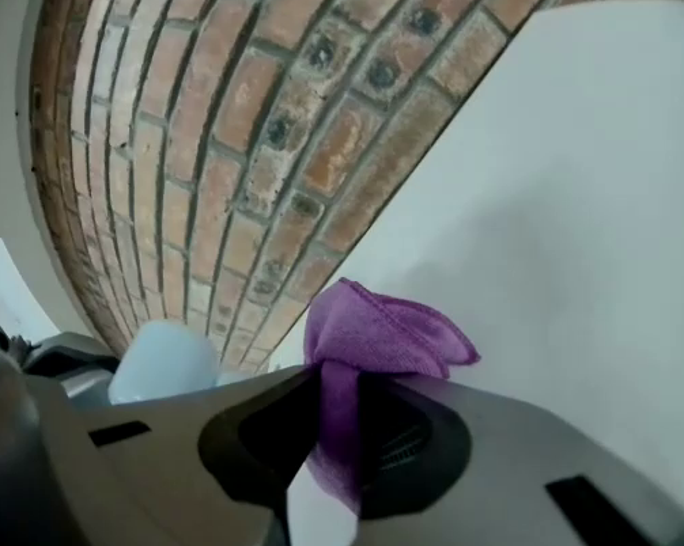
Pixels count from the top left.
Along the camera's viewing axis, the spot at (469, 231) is 5.6 in out.
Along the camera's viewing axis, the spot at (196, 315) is 16.6 in out.
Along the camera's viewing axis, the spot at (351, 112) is 7.2 in out.
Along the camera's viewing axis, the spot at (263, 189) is 9.4 in out.
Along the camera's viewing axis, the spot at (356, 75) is 6.2 in out.
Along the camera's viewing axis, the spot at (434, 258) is 6.6 in out.
